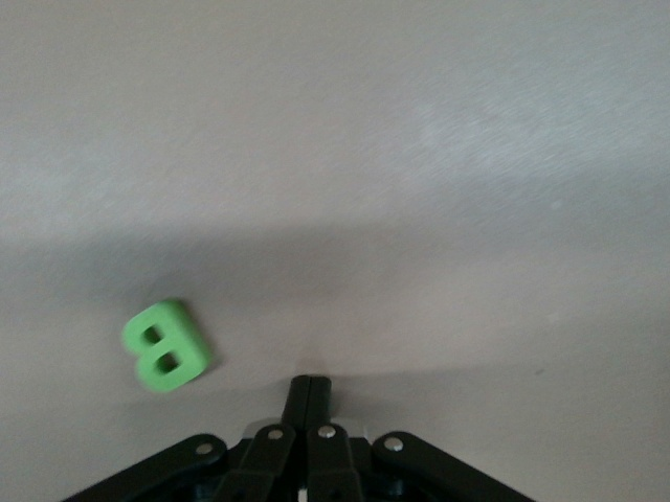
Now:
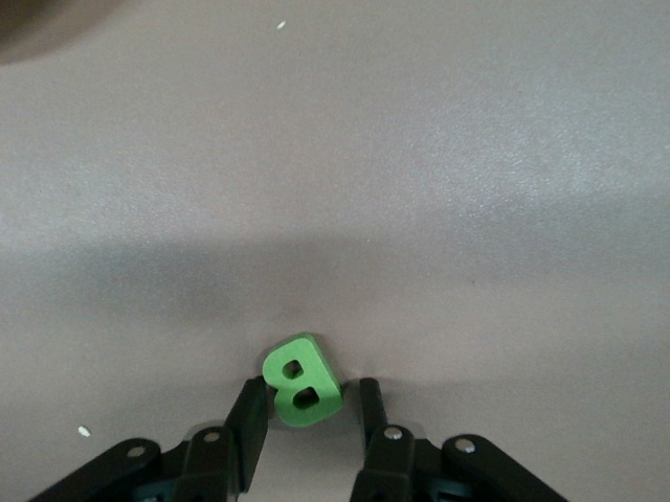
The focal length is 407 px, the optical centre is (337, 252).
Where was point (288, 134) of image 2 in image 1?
[134, 98]
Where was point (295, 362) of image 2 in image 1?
[156, 327]
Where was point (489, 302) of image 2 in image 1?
[347, 260]
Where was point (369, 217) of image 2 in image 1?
[221, 179]
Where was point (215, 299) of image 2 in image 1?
[77, 270]
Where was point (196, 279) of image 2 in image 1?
[57, 251]
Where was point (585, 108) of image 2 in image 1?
[432, 56]
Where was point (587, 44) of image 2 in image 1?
out of view
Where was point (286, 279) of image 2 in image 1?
[145, 247]
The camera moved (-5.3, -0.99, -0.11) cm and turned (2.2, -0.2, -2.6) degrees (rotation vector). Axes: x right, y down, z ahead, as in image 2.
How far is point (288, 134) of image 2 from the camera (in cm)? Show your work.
In image 1: (134, 98)
Lens distortion: small
Without the rotation = (134, 98) rotated by (-2.2, 0.2, 2.6) degrees = (145, 107)
Shift in x = 145 − 288 = -143 px
Pixels from centre = 145 − 337 = -192 px
Depth = (focal length × move right − pixels from centre × move ahead) / shift = (407 × (-5.3) − (-192) × (-0.11)) / (-143) = (-2157.1 − 21.12) / (-143) = -2178.22 / (-143) = 15.2 cm
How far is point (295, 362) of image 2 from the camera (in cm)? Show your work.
In image 1: (156, 327)
Lens distortion: small
Without the rotation = (156, 327) rotated by (-2.2, 0.2, 2.6) degrees = (153, 335)
Shift in x = 153 − 295 = -142 px
Pixels from centre = 153 − 337 = -184 px
Depth = (focal length × move right − pixels from centre × move ahead) / shift = (407 × (-5.3) − (-184) × (-0.11)) / (-142) = (-2157.1 − 20.24) / (-142) = -2177.34 / (-142) = 15.3 cm
